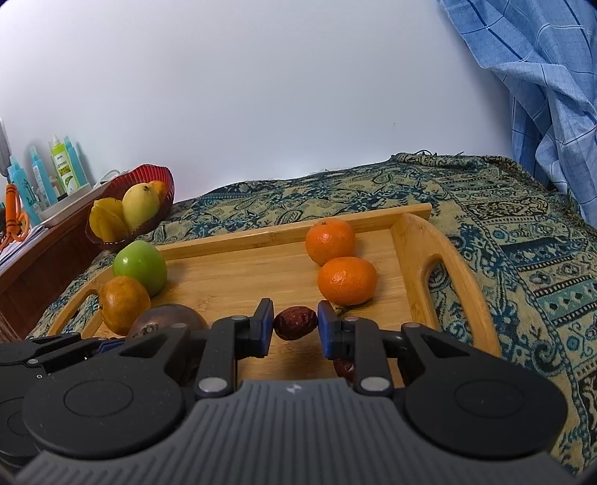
How far does the camera sit from pixel (373, 441), in m? Tell me briefly.
From the lens, pixel (373, 441) is about 0.039 m away.
what is distance of the wrinkled date seen at (296, 323) to the camera
Use m. Tell me briefly.
The wrinkled date seen at (296, 323) is at a depth of 0.127 m.
Which has the larger distance to the camera, pixel (228, 371) or pixel (460, 278)? Tell me briefly.
Of pixel (228, 371) and pixel (460, 278), the one sitting further away is pixel (460, 278).
What's the camera-distance offset of pixel (173, 165) beyond pixel (312, 234), in m? Tell me briefly.
The difference in camera distance, pixel (173, 165) minus pixel (312, 234), is 0.439 m.
which is nearer, pixel (139, 305) or pixel (425, 144)
Tell me briefly.
Of pixel (139, 305) and pixel (425, 144), the shallower in depth is pixel (139, 305).
How much is the distance from pixel (312, 234) to the wrinkled date seen at (296, 323), in m? Tell me briefly.
Measured in 3D, the distance from pixel (312, 234) to the wrinkled date seen at (296, 323) is 0.108 m.
